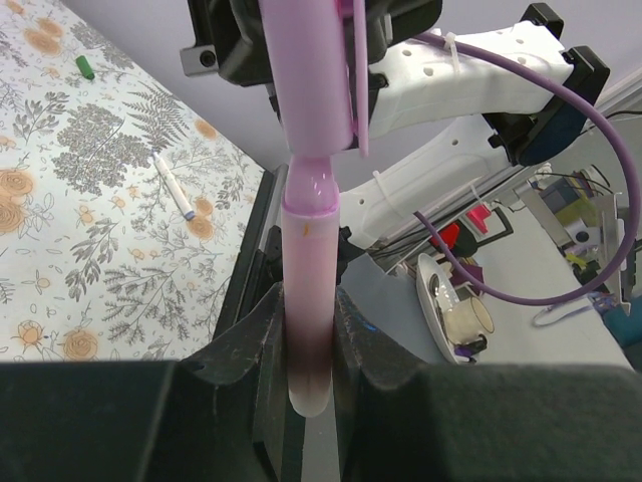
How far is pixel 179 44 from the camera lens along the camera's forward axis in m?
0.63

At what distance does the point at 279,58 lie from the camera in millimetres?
73

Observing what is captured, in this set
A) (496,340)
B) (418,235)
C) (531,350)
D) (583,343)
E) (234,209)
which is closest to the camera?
(234,209)

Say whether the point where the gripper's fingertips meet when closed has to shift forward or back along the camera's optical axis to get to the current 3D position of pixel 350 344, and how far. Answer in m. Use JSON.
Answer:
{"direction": "back", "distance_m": 0.062}

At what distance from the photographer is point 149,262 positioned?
43.0cm

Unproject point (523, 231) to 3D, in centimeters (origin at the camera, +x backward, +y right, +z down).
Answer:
(-280.3, 150.6, -9.4)

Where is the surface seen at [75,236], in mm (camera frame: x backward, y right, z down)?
(-383, -233, -8)

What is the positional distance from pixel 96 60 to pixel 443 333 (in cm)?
79.4

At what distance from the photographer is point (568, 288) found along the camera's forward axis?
7.656 feet

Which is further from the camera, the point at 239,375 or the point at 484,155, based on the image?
the point at 484,155

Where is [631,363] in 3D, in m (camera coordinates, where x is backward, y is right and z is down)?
(-1.946, 1.594, 0.592)

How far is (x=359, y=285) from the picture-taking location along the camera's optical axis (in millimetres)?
741

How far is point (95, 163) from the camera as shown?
17.71 inches

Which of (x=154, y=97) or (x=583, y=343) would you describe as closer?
(x=154, y=97)

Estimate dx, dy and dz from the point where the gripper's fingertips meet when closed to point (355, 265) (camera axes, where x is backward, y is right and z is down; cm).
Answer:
(-62.1, 8.4, 2.3)

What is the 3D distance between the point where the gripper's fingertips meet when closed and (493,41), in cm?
28.1

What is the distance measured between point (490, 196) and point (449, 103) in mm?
488

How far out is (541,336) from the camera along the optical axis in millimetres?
2247

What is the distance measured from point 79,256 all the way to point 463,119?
412 millimetres

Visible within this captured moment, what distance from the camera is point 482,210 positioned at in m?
1.51

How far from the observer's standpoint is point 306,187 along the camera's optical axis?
87 mm

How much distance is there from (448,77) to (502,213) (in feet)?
6.19

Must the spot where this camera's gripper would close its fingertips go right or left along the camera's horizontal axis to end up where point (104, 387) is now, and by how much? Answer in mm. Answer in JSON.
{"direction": "left", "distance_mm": 16}

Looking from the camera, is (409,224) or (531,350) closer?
(409,224)

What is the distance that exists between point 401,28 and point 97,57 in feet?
1.61

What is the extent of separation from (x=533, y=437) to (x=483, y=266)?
3.07 meters

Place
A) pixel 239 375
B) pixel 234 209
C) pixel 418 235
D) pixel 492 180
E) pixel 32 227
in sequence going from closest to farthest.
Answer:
pixel 239 375, pixel 32 227, pixel 234 209, pixel 492 180, pixel 418 235
